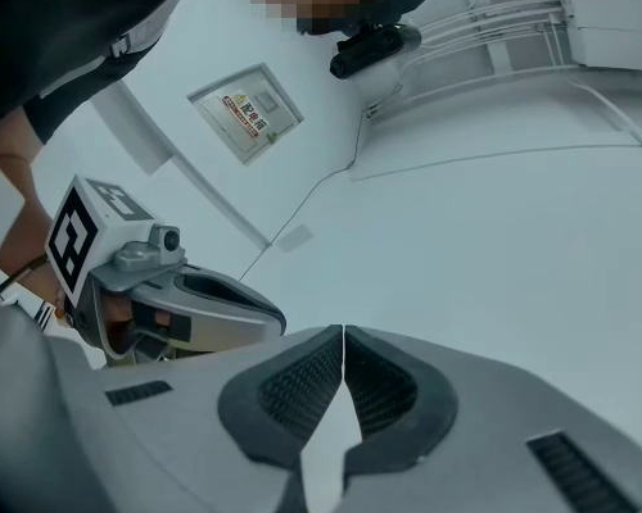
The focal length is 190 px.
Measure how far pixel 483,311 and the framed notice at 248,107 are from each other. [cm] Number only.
136.7

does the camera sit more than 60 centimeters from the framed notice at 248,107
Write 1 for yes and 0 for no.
1

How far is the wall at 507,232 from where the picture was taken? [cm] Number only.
42.5

